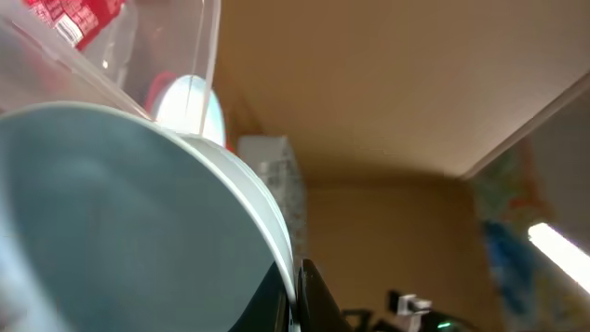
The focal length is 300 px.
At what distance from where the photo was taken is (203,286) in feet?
0.438

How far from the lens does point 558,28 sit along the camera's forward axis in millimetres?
509

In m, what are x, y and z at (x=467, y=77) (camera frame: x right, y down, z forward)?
(0.365, -0.187, 0.634)

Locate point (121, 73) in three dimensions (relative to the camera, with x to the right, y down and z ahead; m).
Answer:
(-0.169, -0.091, 0.293)

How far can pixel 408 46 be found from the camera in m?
0.561

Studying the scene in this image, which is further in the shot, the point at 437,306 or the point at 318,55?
the point at 437,306

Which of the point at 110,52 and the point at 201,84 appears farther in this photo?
the point at 110,52

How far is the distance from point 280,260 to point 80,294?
0.332ft

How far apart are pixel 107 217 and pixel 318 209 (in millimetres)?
1148

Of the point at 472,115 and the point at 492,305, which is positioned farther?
the point at 492,305

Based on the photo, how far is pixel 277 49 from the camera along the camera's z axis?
0.578m

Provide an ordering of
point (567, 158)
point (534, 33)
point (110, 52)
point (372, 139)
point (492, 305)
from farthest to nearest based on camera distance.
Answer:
point (567, 158) → point (492, 305) → point (372, 139) → point (534, 33) → point (110, 52)

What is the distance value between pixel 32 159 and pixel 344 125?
2.475 ft

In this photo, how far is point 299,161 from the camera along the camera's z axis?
1.052 metres

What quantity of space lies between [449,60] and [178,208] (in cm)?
62.4

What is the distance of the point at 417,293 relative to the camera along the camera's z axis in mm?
1081

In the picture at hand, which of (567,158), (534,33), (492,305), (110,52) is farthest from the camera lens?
(567,158)

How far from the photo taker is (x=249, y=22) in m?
0.520

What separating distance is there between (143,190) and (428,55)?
0.599 m

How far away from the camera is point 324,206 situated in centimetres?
125.2

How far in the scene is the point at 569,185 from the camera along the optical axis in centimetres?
220.7

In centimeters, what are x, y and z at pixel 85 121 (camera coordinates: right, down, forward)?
(-7.5, -1.6, 10.7)

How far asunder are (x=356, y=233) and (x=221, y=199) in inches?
44.90
